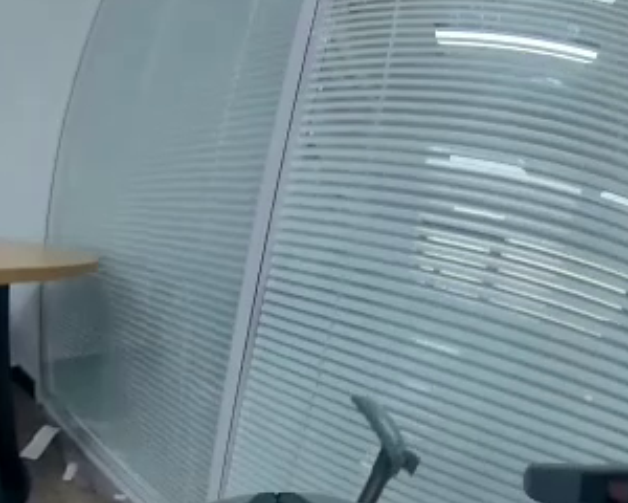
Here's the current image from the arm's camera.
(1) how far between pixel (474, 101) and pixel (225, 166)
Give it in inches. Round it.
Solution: around 17 in
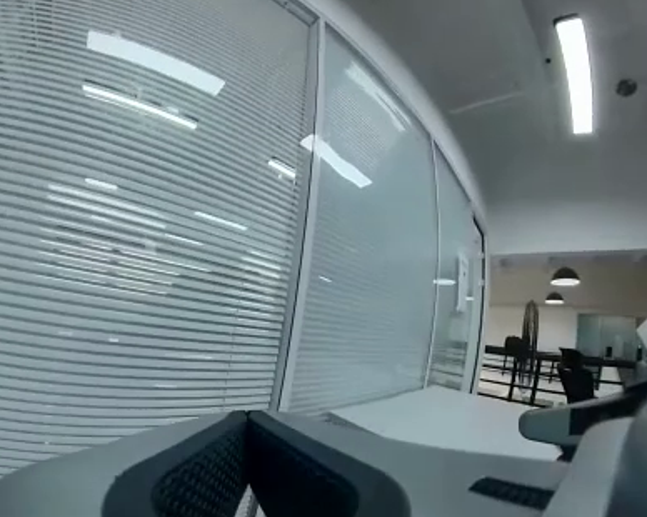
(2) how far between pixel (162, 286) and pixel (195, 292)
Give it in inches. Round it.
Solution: around 3 in
